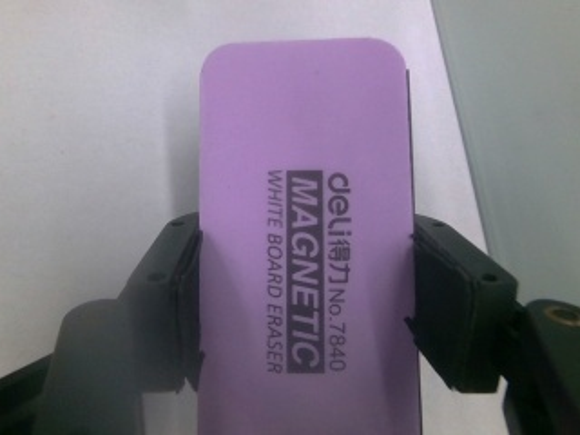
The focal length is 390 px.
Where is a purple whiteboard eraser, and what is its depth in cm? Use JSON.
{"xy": [309, 368], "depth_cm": 7.7}
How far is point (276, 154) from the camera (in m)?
0.079
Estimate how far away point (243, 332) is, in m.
0.078
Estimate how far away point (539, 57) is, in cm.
12.7
